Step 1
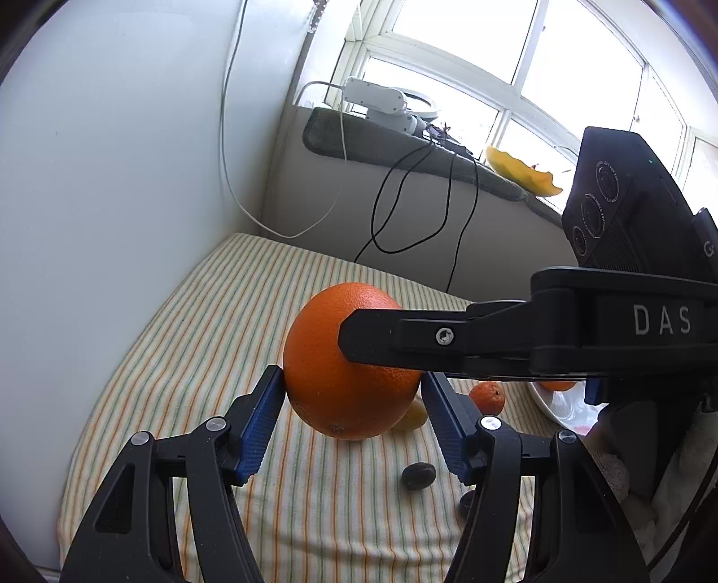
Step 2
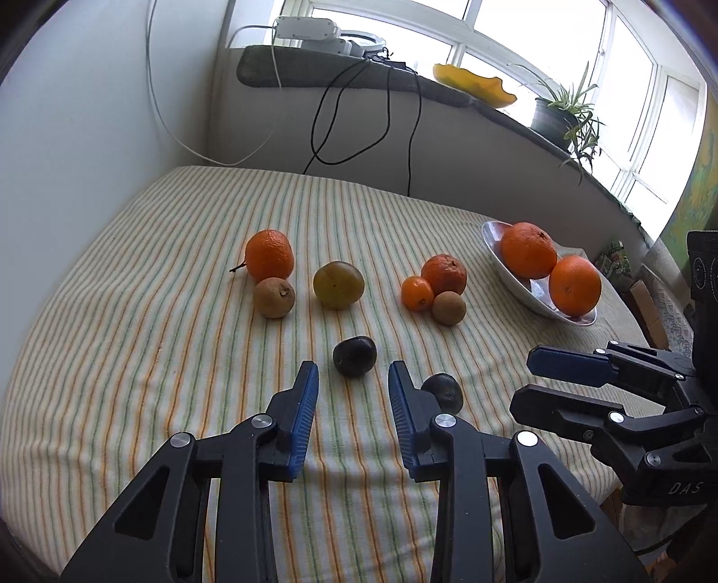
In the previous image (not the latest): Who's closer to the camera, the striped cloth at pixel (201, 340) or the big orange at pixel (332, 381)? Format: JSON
{"value": "big orange"}

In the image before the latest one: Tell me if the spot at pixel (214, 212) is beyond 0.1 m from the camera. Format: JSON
{"value": true}

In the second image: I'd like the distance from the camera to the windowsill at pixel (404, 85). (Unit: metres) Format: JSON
{"value_m": 0.367}

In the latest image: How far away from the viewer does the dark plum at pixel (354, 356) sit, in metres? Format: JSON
{"value_m": 0.142}

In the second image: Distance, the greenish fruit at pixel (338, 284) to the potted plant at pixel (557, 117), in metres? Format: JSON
{"value_m": 0.706}

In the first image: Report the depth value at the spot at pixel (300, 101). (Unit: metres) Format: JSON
{"value_m": 0.390}

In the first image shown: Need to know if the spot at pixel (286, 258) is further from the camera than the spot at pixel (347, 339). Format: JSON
{"value": true}

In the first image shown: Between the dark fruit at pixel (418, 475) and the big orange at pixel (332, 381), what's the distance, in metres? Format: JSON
{"value_m": 0.125}

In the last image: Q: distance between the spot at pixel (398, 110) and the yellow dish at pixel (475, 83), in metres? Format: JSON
{"value_m": 0.180}

